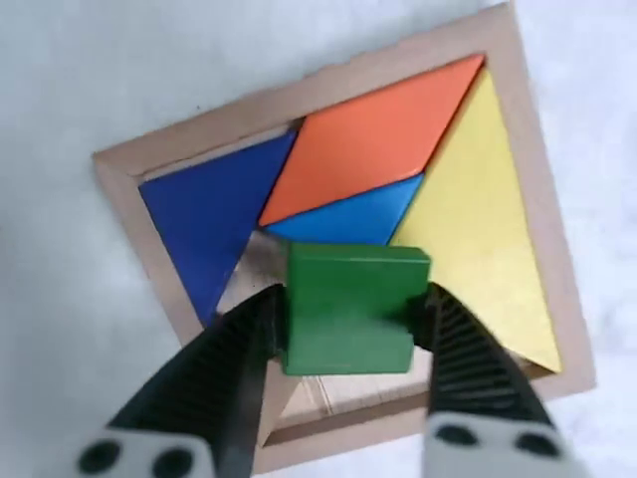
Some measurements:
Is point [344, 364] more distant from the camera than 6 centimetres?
Yes
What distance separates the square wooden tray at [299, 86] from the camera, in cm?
~11.8 centimetres
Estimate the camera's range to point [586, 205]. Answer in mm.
~134 millimetres
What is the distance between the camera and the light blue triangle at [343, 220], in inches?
~5.0 inches
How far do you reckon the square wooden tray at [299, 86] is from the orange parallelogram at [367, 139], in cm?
~2.3 centimetres
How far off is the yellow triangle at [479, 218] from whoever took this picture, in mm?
~126 millimetres
